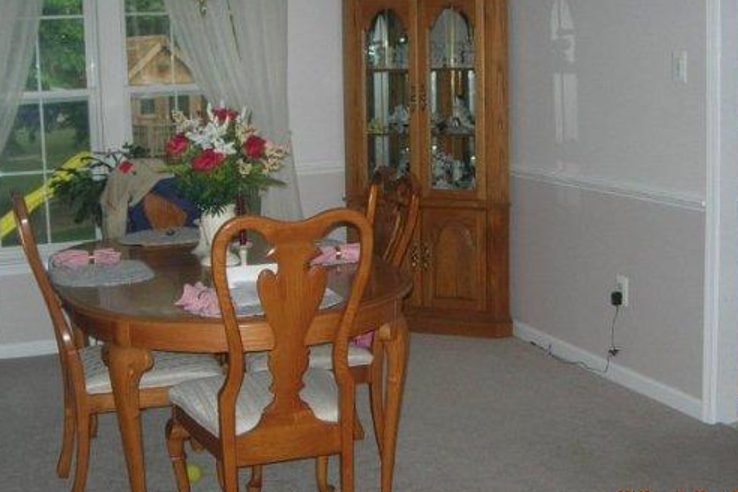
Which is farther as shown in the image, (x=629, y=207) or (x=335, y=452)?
(x=629, y=207)

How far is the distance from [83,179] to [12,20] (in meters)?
0.85

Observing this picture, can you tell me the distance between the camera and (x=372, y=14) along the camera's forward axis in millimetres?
5099

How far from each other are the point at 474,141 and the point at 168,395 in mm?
2482

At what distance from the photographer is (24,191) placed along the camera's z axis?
200 inches

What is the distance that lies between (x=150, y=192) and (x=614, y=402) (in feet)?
7.18

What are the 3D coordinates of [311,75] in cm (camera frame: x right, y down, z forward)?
(-31, -93, 534)

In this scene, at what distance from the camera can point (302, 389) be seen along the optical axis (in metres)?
2.72

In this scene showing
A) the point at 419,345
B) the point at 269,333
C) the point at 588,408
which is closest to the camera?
the point at 269,333

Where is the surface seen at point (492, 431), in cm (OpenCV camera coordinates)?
(47, 70, 377)

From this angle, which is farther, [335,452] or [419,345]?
[419,345]

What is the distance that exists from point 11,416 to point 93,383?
1255 mm

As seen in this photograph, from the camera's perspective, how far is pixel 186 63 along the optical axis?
5.13 m

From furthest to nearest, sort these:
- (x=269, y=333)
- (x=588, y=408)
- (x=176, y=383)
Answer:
(x=588, y=408), (x=176, y=383), (x=269, y=333)

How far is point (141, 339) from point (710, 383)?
88.0 inches

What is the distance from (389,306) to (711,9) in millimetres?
1737

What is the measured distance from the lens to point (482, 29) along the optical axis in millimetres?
4835

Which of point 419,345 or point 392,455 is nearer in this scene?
point 392,455

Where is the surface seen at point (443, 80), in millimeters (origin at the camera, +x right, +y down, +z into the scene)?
(380, -849, 5031)

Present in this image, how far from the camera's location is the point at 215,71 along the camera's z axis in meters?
5.12

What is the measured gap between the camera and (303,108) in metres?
5.36

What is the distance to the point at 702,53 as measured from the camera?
12.0 feet

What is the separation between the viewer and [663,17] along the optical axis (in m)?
3.85
